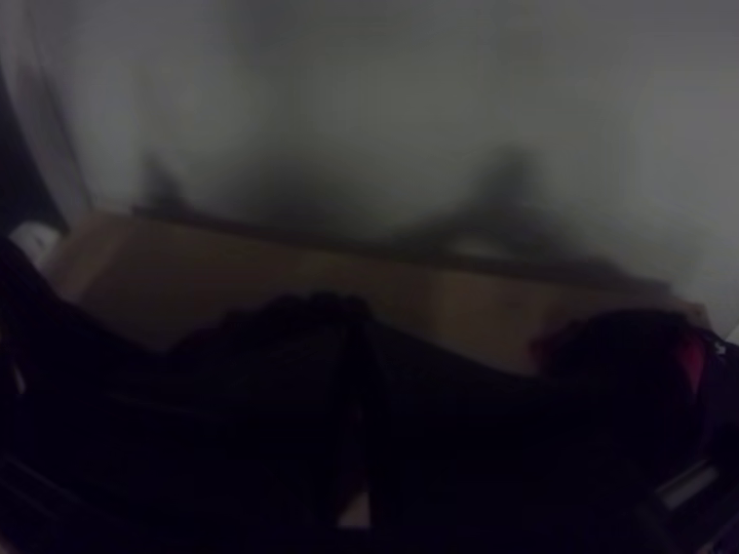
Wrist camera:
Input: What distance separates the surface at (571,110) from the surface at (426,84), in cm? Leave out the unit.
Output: 19.1
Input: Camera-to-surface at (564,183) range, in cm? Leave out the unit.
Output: 42.5
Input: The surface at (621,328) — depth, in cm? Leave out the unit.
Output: 20.9
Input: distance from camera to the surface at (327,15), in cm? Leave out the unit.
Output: 35.9
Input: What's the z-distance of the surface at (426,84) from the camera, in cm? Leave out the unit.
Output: 39.5
